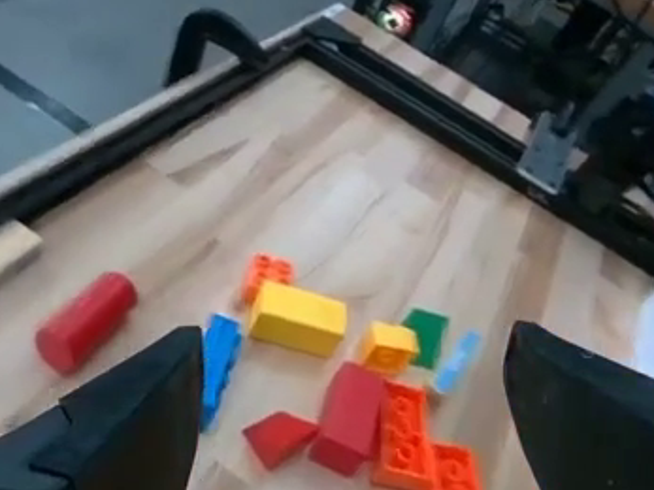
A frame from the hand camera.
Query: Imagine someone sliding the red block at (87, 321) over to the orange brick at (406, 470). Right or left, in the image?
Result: Right.
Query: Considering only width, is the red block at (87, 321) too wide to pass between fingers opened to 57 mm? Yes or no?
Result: No.
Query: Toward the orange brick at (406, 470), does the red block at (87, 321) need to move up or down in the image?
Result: Down.
